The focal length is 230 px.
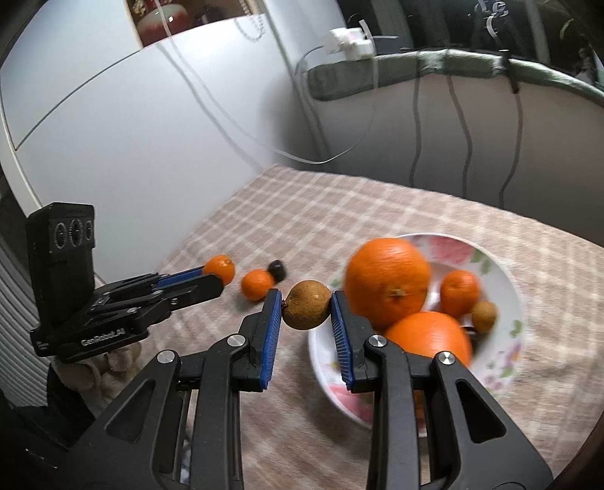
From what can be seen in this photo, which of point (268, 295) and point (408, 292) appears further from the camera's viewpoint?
point (408, 292)

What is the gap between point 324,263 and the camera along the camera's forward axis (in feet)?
0.880

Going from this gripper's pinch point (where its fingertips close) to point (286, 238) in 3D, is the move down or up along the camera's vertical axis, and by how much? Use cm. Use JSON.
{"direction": "up", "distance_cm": 3.6}

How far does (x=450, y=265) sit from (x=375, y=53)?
40.2 cm

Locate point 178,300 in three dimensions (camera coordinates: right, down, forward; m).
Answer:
(-0.085, 0.042, 0.137)

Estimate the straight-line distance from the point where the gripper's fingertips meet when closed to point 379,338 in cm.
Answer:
5.8

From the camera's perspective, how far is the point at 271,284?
25.7 cm

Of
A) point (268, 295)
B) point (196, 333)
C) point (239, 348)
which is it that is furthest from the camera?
point (196, 333)

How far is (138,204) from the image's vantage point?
1.166 feet

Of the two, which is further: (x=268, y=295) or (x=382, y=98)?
(x=382, y=98)

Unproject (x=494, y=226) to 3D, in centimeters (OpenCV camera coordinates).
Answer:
(23.3, -1.4, 21.3)

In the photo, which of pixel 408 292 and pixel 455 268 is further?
pixel 455 268

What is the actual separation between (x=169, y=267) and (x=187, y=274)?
24.6cm

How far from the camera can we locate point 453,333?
0.343 feet

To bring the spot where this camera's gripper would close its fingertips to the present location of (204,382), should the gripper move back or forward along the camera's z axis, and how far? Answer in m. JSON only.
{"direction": "back", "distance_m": 0.074}

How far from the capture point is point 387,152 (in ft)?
1.494

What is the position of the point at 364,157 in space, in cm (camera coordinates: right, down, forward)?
(14.4, -19.2, 51.5)

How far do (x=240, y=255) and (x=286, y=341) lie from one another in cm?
16.0

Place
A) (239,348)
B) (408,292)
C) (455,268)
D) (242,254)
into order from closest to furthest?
(239,348), (408,292), (455,268), (242,254)

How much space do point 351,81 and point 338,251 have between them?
0.362 metres

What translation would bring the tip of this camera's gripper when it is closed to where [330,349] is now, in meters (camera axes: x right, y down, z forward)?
(0.020, 0.050, 0.036)

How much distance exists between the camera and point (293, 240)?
31.6 centimetres

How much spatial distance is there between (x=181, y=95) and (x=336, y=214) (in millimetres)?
373

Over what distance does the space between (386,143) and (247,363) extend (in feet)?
1.595

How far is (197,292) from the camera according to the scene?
14.8 cm

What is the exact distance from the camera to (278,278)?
0.881ft

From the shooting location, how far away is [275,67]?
1.471 ft
